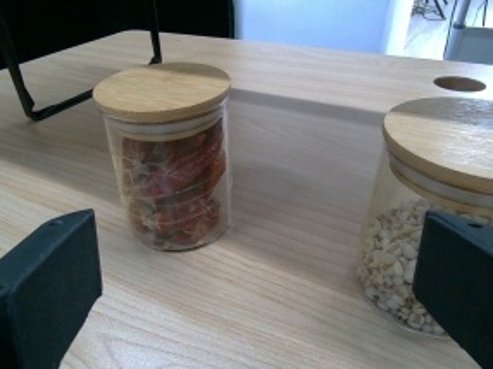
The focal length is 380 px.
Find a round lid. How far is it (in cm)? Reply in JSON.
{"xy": [164, 92], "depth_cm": 17.6}
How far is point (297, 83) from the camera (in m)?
0.42
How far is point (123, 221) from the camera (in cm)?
23.6
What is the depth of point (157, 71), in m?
0.20
